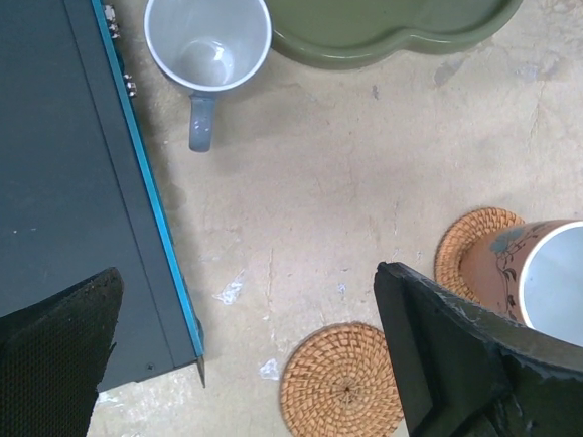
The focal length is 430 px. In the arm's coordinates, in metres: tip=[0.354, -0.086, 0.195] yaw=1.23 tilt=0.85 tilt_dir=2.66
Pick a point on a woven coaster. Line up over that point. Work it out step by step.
Woven coaster: at (338, 384)
Spot straight below the gripper: (227, 235)
Error right in the picture ≈ 0.088 m
Error up in the picture ≈ -0.119 m
Picture right, in the arm's axes = (cos(yaw), sin(yaw)) = (cos(1.23), sin(1.23)) = (0.334, 0.942)
Picture up, in the arm's axes = (-sin(yaw), cos(yaw)) = (-0.942, 0.334)
Move = error right * picture right + error up * picture up = 0.088 * (0.334, 0.942) + (-0.119) * (-0.942, 0.334) = (0.141, 0.043) m
New position = tip + move = (0.354, -0.086) + (0.141, 0.043) = (0.495, -0.043) m
Distance to move = sqrt(0.141^2 + 0.043^2) = 0.147 m
Lined up before moving (within 0.02 m)? 0.147 >= 0.02, so no
